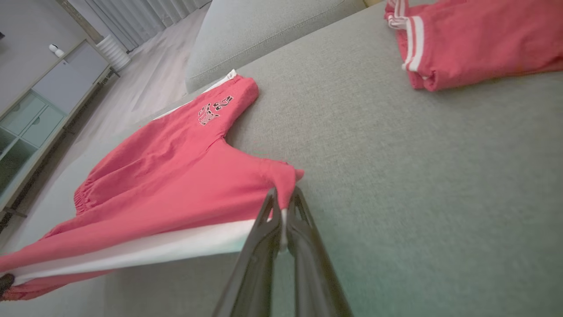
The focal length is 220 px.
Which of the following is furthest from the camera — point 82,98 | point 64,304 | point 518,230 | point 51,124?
point 82,98

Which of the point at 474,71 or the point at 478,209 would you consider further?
the point at 474,71

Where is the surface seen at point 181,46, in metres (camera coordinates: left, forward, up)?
(1.056, 2.253, 1.367)

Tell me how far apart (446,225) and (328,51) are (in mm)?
283

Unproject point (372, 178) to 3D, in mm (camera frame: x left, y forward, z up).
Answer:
(-82, 193, -3)

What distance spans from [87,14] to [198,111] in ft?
13.367

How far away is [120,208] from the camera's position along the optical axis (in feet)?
0.800

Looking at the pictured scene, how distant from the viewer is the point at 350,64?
28.3 centimetres

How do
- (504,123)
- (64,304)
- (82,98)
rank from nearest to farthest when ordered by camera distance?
(504,123), (64,304), (82,98)

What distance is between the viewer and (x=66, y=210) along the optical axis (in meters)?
0.388

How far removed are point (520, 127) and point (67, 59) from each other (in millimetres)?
3286

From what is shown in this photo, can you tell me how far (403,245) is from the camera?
0.164 metres

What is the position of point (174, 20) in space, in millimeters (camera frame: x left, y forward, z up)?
(1647, 3238, 2389)

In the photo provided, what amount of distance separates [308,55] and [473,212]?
30.0 cm

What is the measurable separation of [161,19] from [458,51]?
4.277 metres

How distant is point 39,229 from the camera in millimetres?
410

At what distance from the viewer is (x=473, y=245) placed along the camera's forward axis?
149 millimetres

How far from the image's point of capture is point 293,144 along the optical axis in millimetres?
245

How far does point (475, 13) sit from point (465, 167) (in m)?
0.176

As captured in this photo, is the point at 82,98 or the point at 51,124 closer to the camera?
the point at 51,124

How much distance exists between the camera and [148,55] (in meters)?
2.690

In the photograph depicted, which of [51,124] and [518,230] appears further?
[51,124]

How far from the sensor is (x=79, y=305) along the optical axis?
264mm
